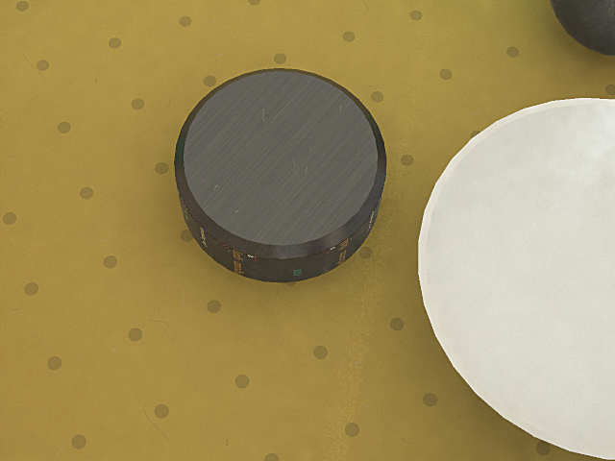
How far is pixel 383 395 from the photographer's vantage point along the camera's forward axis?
0.428m

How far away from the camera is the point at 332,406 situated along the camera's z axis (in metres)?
0.425

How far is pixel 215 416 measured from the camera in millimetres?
422

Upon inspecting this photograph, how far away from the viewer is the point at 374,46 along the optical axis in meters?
0.490

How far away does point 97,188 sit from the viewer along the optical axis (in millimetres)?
459

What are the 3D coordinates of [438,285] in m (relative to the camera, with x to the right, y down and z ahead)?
(0.051, 0.021, 0.420)

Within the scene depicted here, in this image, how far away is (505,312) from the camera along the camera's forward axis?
1.437 feet

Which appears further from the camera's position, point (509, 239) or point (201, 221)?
point (509, 239)

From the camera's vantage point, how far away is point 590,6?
44.7 cm

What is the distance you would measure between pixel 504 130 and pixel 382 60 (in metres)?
0.080

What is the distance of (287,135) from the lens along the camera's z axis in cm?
43.2

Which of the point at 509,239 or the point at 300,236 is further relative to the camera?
the point at 509,239

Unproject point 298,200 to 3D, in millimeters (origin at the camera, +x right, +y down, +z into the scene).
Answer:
(-4, -12, 421)

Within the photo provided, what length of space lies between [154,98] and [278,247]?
106 mm

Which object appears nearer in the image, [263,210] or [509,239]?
[263,210]

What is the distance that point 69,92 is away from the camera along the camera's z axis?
0.476m

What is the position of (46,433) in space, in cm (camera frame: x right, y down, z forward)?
(-10.1, 7.9, 41.8)

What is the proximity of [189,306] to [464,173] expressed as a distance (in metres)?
0.123

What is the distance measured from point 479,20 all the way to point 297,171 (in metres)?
0.132

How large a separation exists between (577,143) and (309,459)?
0.169 metres
